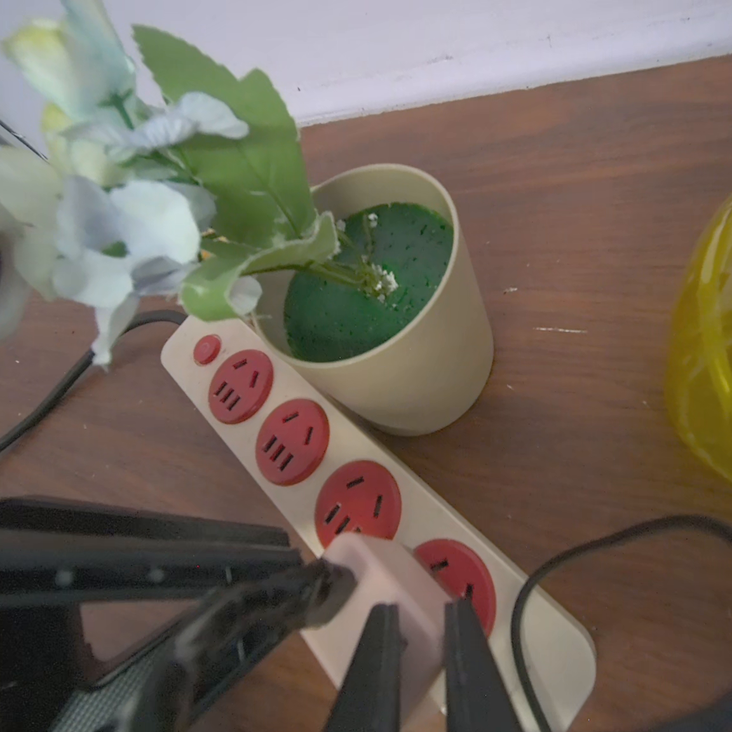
First claim: the pink plug at (393,575) is nearer the camera than the power strip at (291,440). Second claim: the power strip at (291,440) is nearer the camera than the pink plug at (393,575). Which is false, the first claim or the second claim? Answer: the second claim
Considering only the pink plug at (393,575) and the power strip at (291,440), is the pink plug at (393,575) in the background or the foreground? Answer: the foreground
